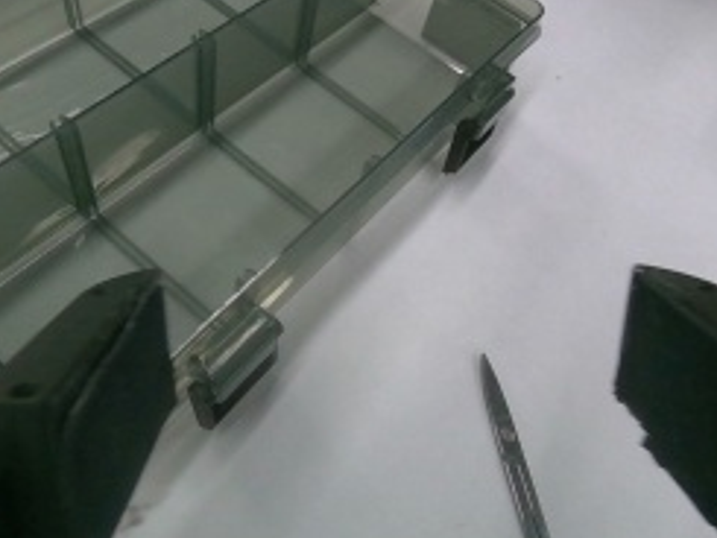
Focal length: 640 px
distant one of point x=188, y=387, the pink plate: Not visible
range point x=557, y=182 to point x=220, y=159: 12 cm
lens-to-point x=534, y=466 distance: 18 cm
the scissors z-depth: 17 cm
